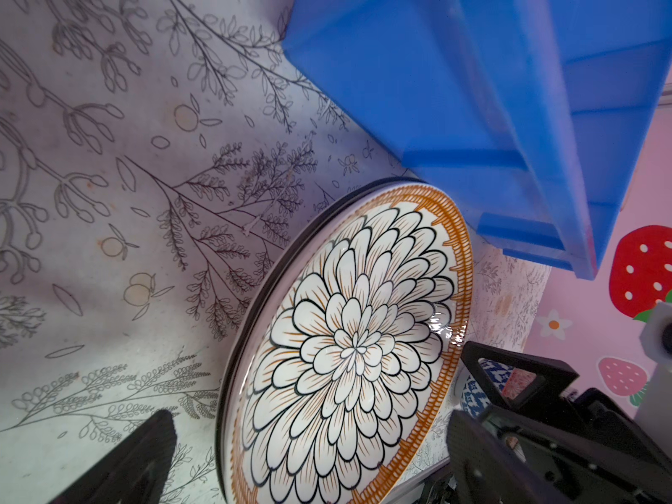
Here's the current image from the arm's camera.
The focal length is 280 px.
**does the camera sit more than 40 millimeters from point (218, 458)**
yes

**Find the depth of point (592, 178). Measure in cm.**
~31.7 centimeters

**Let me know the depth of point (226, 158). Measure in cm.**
~12.4 centimeters

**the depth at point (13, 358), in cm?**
~8.6 centimeters

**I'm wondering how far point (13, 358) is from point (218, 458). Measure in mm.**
~78 millimeters

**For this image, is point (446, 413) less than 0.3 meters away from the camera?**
no

